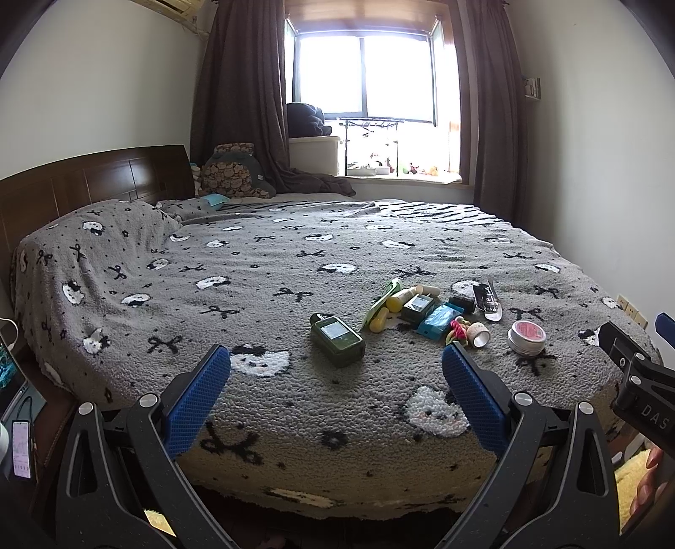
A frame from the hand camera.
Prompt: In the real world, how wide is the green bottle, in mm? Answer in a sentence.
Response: My estimate is 49 millimeters.

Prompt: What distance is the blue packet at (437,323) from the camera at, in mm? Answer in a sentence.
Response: I'd estimate 390 millimeters.

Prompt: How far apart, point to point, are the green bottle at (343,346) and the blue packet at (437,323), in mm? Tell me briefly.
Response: Close to 164 millimeters.

